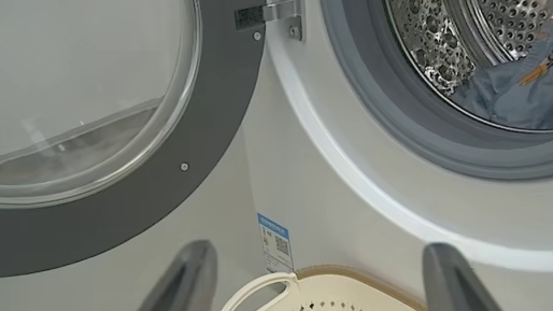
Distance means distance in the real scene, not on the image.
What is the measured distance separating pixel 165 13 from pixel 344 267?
31.4 centimetres

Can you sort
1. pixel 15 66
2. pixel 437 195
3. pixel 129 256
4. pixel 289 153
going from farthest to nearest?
pixel 129 256
pixel 289 153
pixel 437 195
pixel 15 66

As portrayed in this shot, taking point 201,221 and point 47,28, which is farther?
point 201,221

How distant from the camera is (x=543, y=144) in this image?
376 mm

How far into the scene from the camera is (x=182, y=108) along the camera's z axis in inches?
18.29

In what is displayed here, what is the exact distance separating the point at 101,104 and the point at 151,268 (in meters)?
0.44

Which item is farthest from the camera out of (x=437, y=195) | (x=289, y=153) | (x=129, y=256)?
(x=129, y=256)

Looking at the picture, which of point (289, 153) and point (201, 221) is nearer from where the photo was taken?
point (289, 153)

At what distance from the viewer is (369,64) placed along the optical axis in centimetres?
48.1

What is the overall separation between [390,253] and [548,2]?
1.190 feet

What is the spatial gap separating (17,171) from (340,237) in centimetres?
31.7

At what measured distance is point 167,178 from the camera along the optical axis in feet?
1.58

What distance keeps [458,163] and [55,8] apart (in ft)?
1.08

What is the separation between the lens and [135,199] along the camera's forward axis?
473mm

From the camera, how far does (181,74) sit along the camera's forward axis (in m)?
0.46

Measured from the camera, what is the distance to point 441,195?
468 millimetres

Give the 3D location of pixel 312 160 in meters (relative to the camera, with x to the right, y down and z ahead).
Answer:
(0.038, 0.007, 0.554)

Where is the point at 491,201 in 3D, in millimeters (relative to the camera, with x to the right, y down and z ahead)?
(177, 38, 431)

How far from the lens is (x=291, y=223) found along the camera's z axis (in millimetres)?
626

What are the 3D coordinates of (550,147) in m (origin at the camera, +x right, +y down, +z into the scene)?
(0.194, -0.005, 0.372)

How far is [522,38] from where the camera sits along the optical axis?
0.65m

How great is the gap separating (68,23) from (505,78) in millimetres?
388
